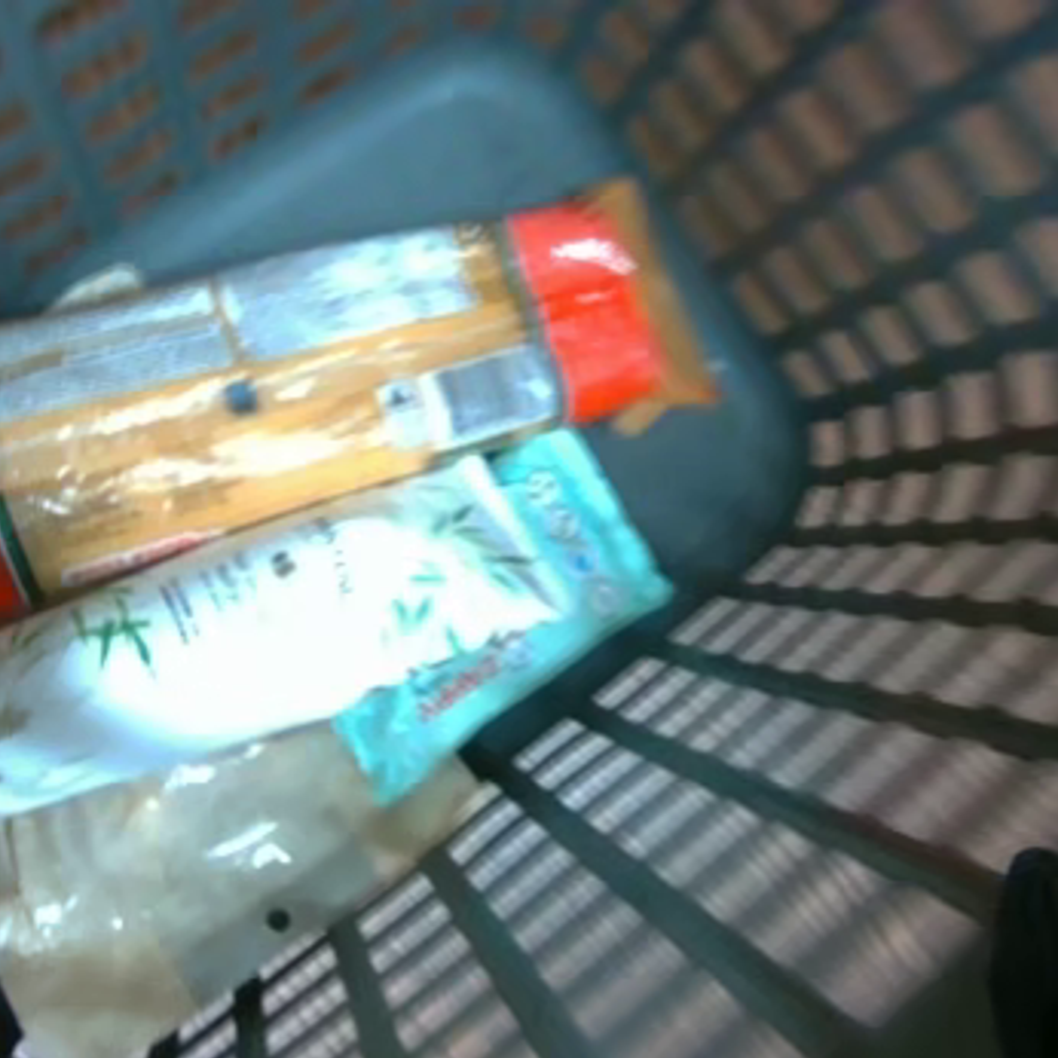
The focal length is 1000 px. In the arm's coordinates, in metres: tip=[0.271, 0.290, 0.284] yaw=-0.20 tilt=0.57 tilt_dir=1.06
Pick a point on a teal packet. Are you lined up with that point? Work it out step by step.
Teal packet: pixel (414, 720)
Spot straight below the gripper: (317, 718)
Offset right in the image ≈ 0.034 m
Offset up in the image ≈ -0.002 m
Image right, in the arm's axes = (cos(yaw), sin(yaw)) = (cos(-0.20), sin(-0.20)) = (0.980, -0.199)
Image up, in the arm's axes = (-sin(yaw), cos(yaw)) = (0.199, 0.980)
Move = offset right · image right + offset up · image up = 0.034 · (0.980, -0.199) + (-0.002) · (0.199, 0.980) = (0.033, -0.009) m
New position = tip + move = (0.271, 0.290) + (0.033, -0.009) = (0.304, 0.281) m
Distance to move = √(0.033² + (-0.009)²) = 0.034 m
Lined up (within 0.02 m)? 0.034 ≥ 0.02, so no
